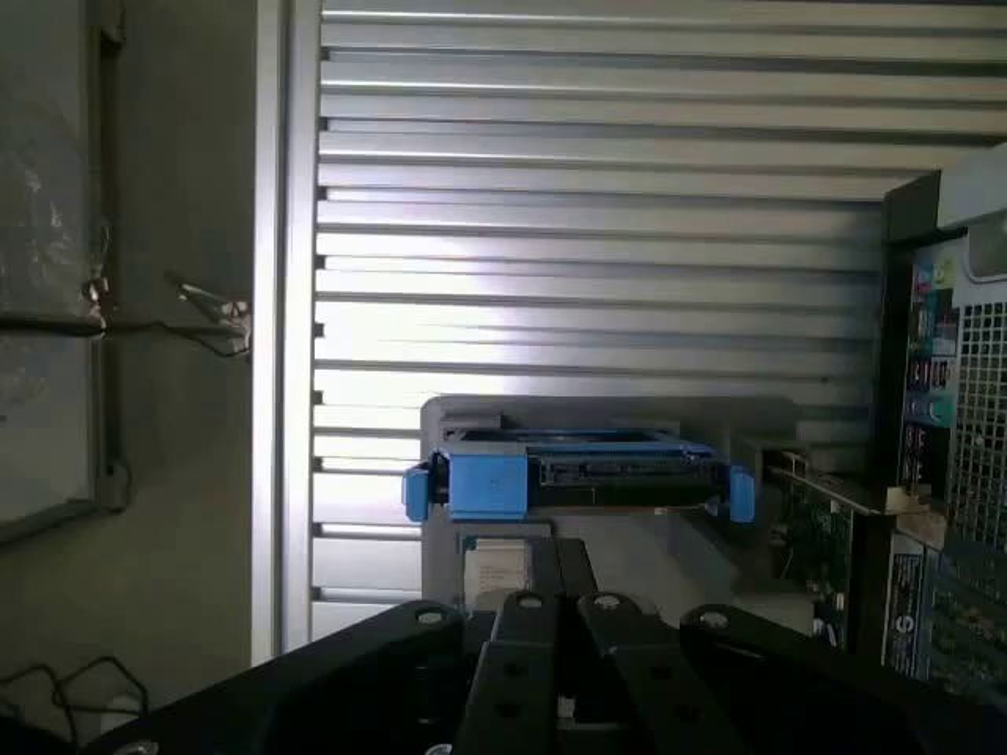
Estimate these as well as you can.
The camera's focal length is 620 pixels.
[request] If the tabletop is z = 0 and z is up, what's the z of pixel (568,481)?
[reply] Its height is 15.5cm.
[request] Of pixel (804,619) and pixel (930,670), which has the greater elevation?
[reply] It's pixel (804,619).
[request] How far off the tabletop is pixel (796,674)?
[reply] It's 27.3cm up.
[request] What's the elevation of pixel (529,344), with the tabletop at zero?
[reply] Its height is 0.0cm.
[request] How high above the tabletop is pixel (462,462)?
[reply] It's 16.0cm up.
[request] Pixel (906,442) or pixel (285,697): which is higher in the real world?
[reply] It's pixel (285,697).
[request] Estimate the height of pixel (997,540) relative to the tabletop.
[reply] Its height is 8.7cm.
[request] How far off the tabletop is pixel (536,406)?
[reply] Its height is 0.0cm.
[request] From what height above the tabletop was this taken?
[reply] The camera is at 36.4cm.
